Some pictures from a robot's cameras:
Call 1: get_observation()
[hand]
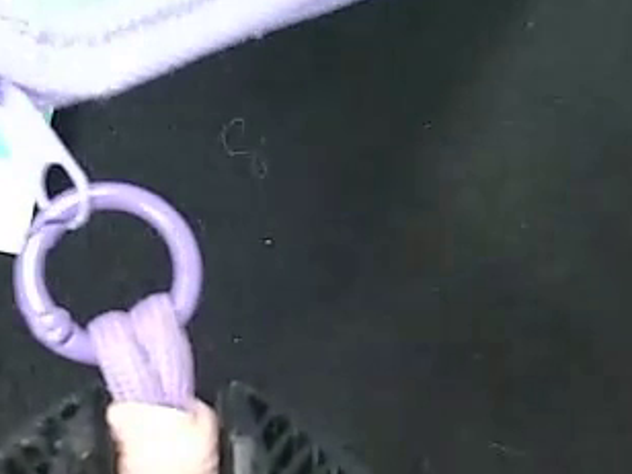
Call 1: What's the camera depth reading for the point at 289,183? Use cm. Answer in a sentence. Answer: I'd say 25.2 centimetres.
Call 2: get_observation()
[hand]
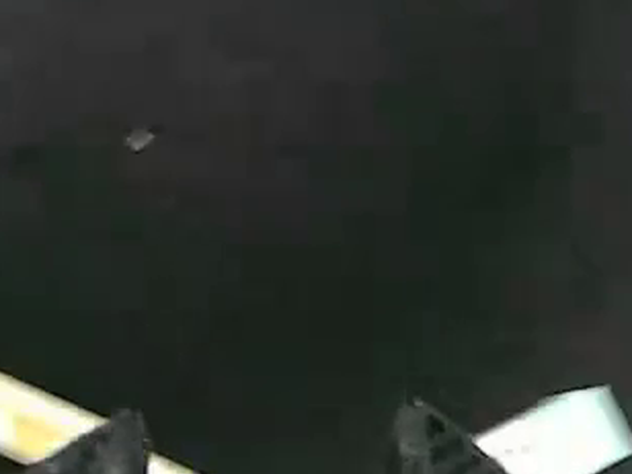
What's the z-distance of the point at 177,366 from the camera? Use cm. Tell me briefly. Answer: 19.4 centimetres or so.
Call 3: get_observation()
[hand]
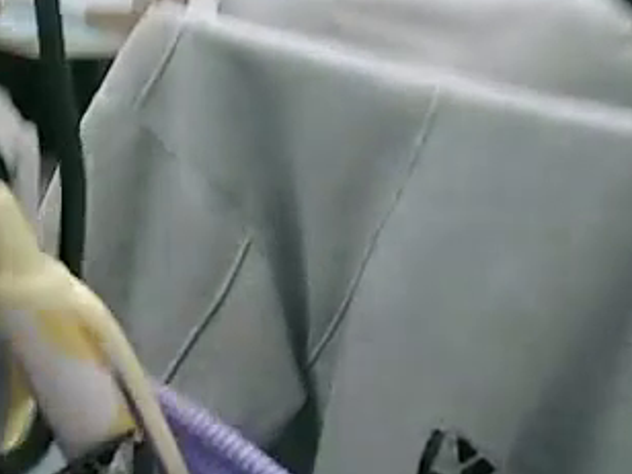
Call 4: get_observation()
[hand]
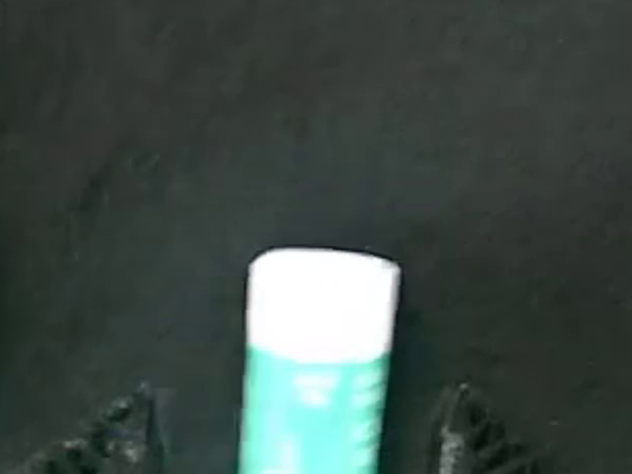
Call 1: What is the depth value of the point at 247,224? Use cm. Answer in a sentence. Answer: The point at 247,224 sits about 24.9 centimetres away.
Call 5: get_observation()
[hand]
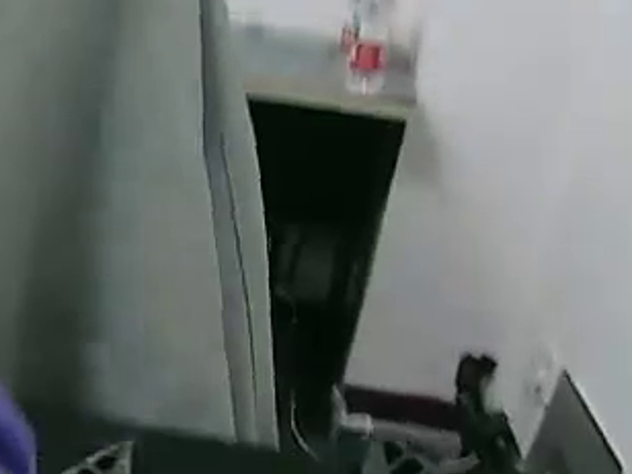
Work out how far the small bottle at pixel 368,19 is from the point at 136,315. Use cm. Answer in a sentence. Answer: My estimate is 126.2 centimetres.
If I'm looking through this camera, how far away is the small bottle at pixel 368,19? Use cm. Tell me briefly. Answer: Around 180.7 centimetres.
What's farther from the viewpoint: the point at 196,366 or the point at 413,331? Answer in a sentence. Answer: The point at 413,331 is the farther one.
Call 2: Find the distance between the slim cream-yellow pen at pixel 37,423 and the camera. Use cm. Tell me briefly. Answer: About 18.1 centimetres.
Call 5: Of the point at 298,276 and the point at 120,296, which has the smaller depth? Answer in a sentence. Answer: The point at 120,296 sits closer.
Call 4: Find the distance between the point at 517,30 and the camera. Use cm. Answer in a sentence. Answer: It's 14.0 centimetres away.
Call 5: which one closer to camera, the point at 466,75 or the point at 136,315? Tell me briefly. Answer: The point at 136,315, it seems.
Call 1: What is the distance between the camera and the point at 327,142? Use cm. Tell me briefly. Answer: 25.6 centimetres.
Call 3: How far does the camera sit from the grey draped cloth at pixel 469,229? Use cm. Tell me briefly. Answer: Approximately 56.1 centimetres.
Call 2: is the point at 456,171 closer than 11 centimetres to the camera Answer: no
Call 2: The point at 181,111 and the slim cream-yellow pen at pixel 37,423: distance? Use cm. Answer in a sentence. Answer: I'd say 7.5 centimetres.
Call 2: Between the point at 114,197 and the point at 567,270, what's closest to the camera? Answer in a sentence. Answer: The point at 114,197 is in front.
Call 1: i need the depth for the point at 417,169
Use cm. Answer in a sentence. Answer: I'd estimate 26.2 centimetres.
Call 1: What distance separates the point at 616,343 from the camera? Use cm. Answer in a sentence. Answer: The point at 616,343 sits about 27.8 centimetres away.
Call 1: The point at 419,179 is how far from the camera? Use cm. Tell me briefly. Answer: Around 26.2 centimetres.
